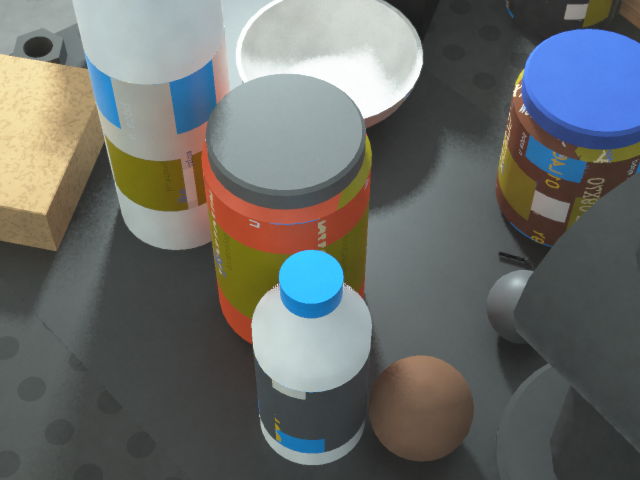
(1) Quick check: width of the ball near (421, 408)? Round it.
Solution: 6 centimetres
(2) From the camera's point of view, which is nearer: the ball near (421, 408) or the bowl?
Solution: the ball
